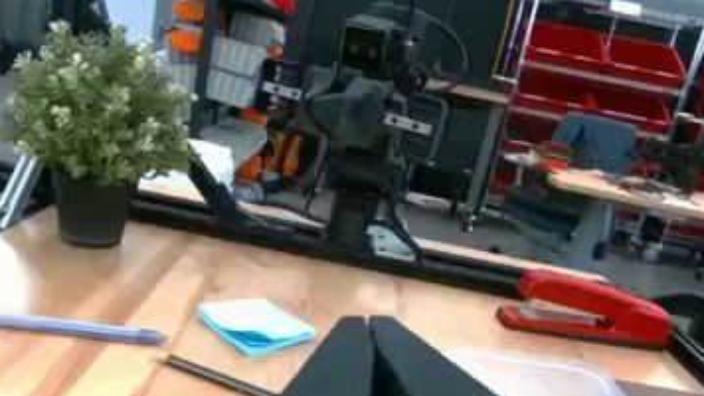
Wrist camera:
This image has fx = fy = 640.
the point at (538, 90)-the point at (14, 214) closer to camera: the point at (14, 214)
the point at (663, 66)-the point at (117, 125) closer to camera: the point at (117, 125)
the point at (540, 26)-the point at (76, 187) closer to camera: the point at (76, 187)
